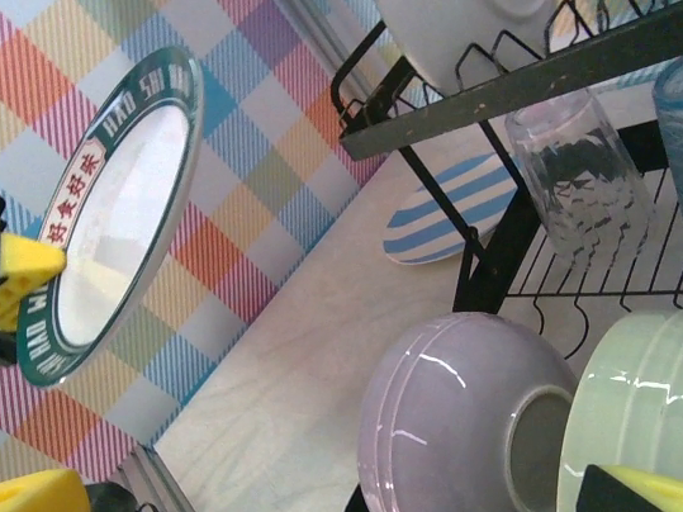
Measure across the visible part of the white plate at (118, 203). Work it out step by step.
Real size ≈ 19.2 cm
Edges: (41, 385), (184, 49)
Size in pixels = √((184 − 41)² + (385 − 49)²) = 365 px
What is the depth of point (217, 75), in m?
0.803
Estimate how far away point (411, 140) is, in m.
0.285
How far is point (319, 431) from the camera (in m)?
0.543
